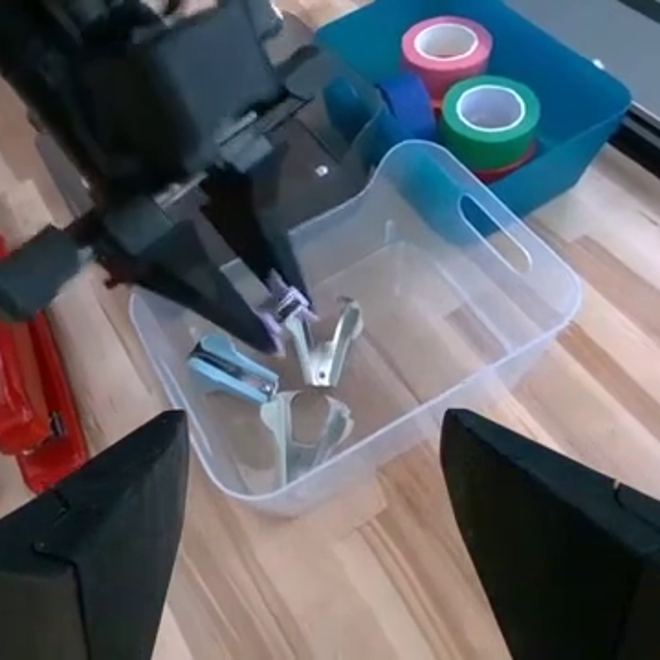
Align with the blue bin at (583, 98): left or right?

The blue bin lies to the gripper's right.

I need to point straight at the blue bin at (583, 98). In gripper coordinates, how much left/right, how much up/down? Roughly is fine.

The sideways and vertical offset from the gripper's axis to the blue bin at (583, 98) is 19 centimeters right and 6 centimeters up.

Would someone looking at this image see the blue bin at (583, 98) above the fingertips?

Yes.

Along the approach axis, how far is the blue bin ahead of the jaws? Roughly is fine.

Counting only the direction the gripper points, the blue bin is ahead of the jaw tips by 31 centimeters.

